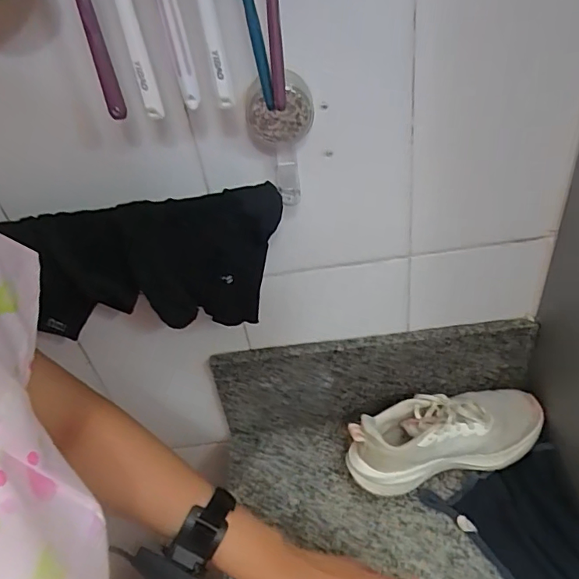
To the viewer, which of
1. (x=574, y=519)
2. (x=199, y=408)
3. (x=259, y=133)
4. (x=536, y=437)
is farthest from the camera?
(x=199, y=408)

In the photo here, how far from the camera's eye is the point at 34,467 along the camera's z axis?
27.1 centimetres

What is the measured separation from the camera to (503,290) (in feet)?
1.907

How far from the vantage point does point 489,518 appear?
1.857 ft

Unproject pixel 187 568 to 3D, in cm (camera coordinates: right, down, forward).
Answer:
(-8.8, 24.0, 42.7)

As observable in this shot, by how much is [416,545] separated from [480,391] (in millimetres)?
213

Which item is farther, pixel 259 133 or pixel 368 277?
pixel 368 277

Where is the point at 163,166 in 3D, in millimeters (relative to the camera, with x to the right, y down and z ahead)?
(-118, -116, 463)

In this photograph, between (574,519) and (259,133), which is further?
(574,519)

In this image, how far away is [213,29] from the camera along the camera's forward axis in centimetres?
33.0

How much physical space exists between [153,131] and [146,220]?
8.0 cm

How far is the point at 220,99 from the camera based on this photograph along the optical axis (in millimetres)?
367

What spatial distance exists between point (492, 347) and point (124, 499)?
1.494ft

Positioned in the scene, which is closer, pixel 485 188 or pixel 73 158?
pixel 73 158

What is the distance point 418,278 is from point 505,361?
0.183 metres

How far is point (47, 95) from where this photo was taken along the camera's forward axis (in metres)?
0.423

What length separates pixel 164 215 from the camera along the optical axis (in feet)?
1.456

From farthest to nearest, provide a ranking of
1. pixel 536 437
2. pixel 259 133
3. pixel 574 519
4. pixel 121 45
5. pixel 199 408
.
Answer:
pixel 199 408
pixel 536 437
pixel 574 519
pixel 259 133
pixel 121 45

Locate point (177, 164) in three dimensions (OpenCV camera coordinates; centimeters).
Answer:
(-10.5, -11.7, 46.1)

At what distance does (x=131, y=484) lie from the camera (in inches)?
16.39

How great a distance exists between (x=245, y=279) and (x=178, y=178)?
0.115 m

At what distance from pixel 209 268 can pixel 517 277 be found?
35.8cm

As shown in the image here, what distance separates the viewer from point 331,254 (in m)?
0.539
